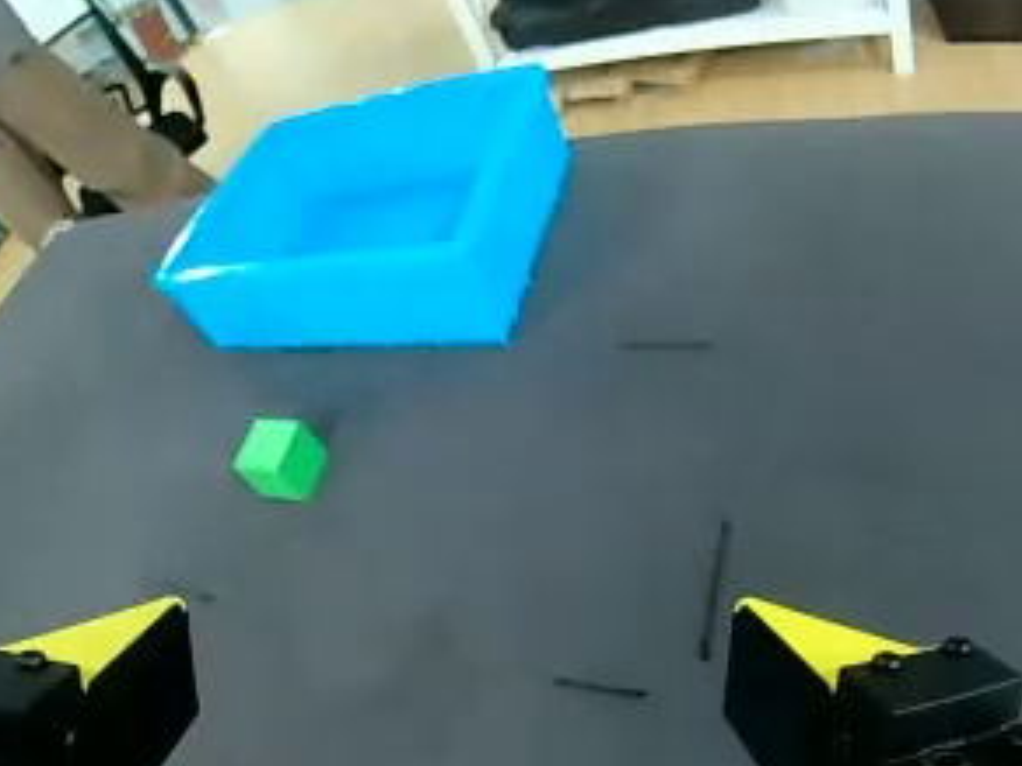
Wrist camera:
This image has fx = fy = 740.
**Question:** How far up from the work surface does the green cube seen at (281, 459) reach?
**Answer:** 2.7 cm

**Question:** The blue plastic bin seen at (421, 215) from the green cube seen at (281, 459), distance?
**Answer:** 20.7 cm

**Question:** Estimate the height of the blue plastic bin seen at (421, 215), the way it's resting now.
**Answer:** 7.1 cm

